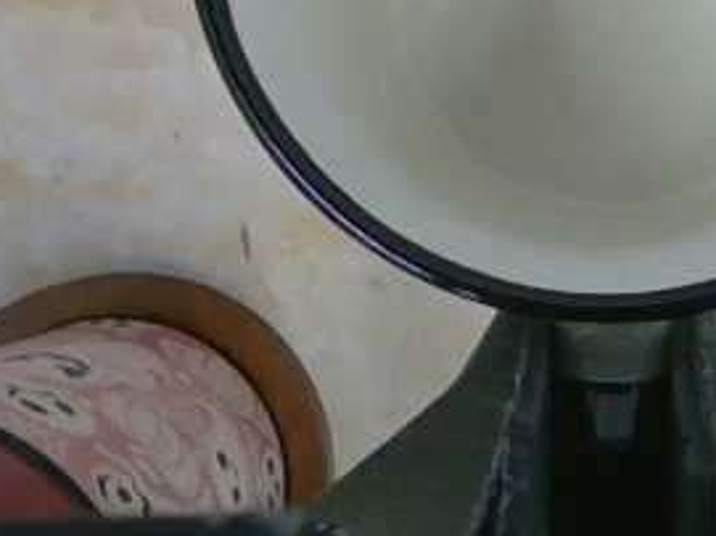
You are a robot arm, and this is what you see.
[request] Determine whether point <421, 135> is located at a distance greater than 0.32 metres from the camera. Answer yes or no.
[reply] No.
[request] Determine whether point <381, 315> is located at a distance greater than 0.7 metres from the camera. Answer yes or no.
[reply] No.
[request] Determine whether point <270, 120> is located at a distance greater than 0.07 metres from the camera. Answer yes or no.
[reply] Yes.
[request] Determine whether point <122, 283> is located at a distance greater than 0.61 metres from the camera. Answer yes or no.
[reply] No.
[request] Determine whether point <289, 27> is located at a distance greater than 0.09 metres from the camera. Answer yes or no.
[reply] Yes.
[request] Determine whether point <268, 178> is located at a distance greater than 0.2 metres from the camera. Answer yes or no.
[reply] Yes.
